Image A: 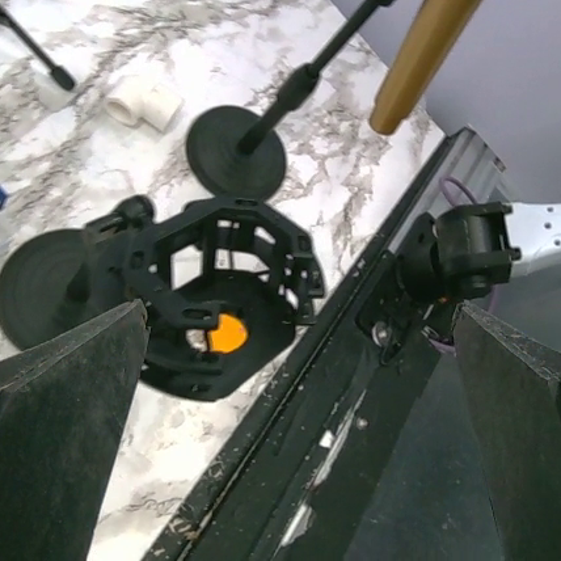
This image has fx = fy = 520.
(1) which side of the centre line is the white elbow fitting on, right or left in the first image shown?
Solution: left
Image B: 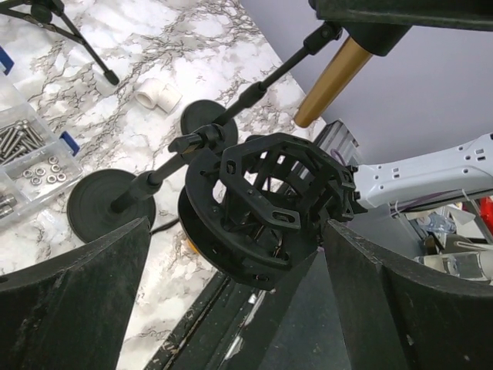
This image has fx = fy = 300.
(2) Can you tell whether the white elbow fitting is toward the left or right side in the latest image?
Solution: left
